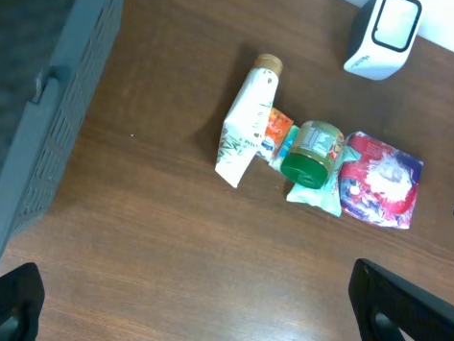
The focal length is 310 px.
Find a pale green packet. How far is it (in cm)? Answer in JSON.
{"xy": [322, 197], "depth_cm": 48.0}
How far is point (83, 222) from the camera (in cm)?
44.1
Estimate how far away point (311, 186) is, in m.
0.459
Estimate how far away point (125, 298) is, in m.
0.440
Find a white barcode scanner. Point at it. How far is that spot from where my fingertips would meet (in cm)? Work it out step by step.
Where the fingertips would meet: pixel (195, 279), depth: about 9.5 cm
White barcode scanner: pixel (388, 17), depth: about 50.6 cm
Ahead = object depth - fingertip depth = 50.6 - 9.5 = 41.1 cm
Right of the fingertips: about 31.2 cm
Down from the fingertips: about -28.1 cm
Straight-line distance = sqrt(ahead^2 + right^2 + down^2) = sqrt(41.1^2 + 31.2^2 + (-28.1)^2) = 58.8 cm
